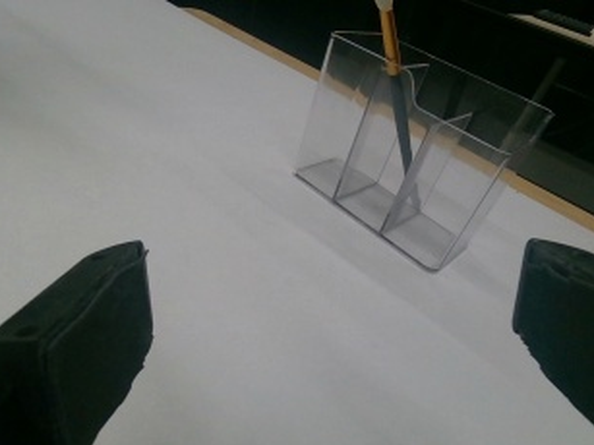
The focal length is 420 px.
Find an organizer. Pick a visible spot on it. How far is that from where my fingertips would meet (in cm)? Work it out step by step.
Where the fingertips would meet: at (328, 256), depth: about 11.2 cm
Organizer: at (422, 202), depth: about 24.7 cm
Ahead = object depth - fingertip depth = 24.7 - 11.2 = 13.5 cm
Right of the fingertips: about 6.6 cm
Down from the fingertips: about -2.4 cm
Total distance = sqrt(ahead^2 + right^2 + down^2) = sqrt(13.5^2 + 6.6^2 + (-2.4)^2) = 15.2 cm
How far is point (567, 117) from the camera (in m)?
1.457
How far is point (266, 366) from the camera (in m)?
0.181
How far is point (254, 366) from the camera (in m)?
0.179
